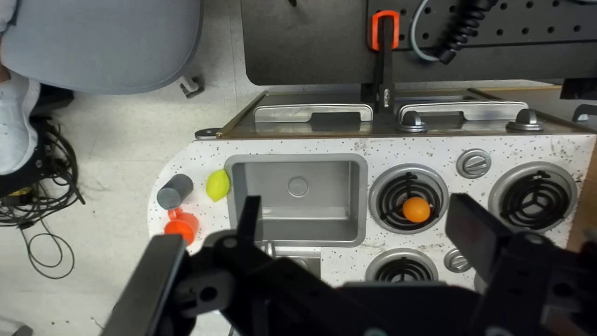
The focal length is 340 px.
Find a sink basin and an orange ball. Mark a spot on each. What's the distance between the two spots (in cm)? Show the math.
Sink basin: pixel (299, 242), depth ≈ 65.0 cm
Orange ball: pixel (416, 210), depth ≈ 58.5 cm
Gap across the image ≈ 21.2 cm
Depth gap = 65.0 - 58.5 = 6.5 cm
Distance = √(gap across the image² + depth gap²) = √(21.2² + 6.5²) = 22.2 cm
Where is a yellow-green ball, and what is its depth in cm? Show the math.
Position in the image: (218, 185)
Opposite edges: (212, 172), (222, 198)
Size in pixels = √((222 - 212)² + (198 - 172)²) = 28 px
Physical size ≈ 4.7 cm
Distance = focal length × physical size / size in pixels = 340 × 4.7 / 28 = 57.1 cm
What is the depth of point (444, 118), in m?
0.673
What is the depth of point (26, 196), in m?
1.296
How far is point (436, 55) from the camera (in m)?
0.368
